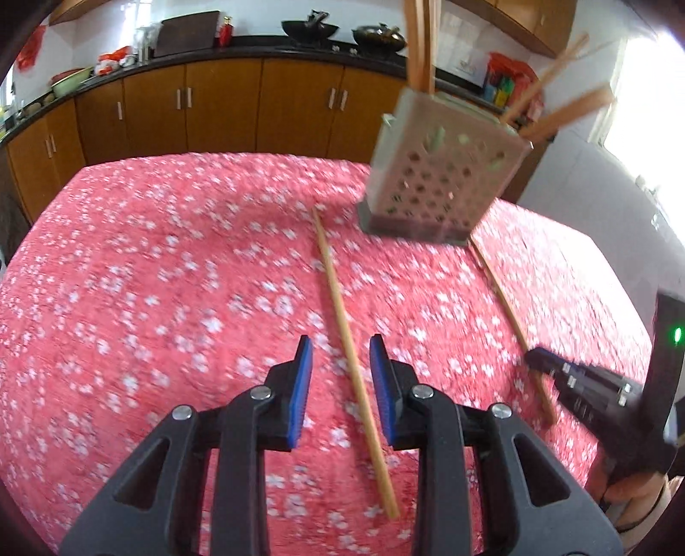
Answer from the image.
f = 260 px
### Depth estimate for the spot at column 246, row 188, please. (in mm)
Maybe 264 mm.

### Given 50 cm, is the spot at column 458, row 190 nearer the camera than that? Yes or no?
Yes.

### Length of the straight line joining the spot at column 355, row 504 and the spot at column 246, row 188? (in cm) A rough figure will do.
The distance is about 30 cm.

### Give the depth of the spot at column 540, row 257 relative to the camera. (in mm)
The spot at column 540, row 257 sits about 321 mm away.

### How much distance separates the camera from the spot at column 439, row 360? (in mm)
177 mm, roughly.

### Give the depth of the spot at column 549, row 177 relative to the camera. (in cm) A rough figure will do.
Its depth is about 135 cm.

